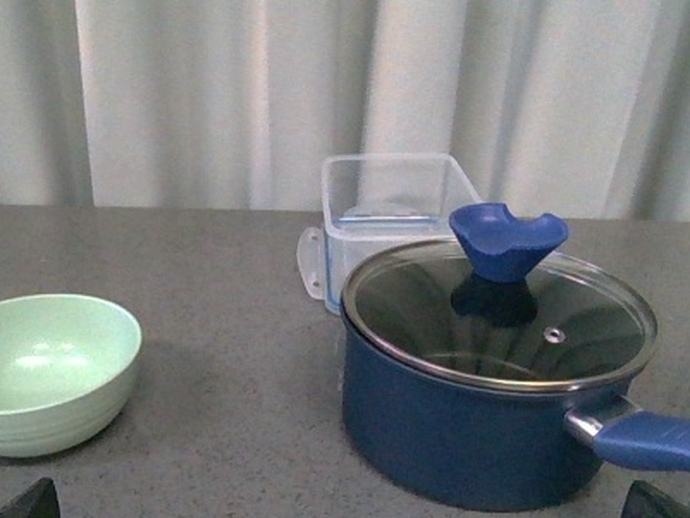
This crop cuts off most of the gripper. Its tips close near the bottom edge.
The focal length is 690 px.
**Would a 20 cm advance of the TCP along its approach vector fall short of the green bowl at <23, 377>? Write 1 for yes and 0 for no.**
1

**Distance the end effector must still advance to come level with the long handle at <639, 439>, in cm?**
15.9

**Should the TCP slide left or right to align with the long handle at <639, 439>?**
right

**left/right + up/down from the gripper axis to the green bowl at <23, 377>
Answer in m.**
left 0.175, then down 0.180

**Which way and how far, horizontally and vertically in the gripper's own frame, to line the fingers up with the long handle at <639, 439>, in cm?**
right 15.0, then down 11.3

